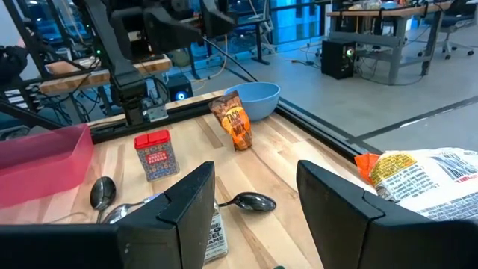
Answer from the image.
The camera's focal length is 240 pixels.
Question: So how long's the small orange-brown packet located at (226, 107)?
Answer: 0.122 meters

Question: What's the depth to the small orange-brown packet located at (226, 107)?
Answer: 0.510 meters

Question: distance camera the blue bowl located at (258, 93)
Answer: 0.702 meters

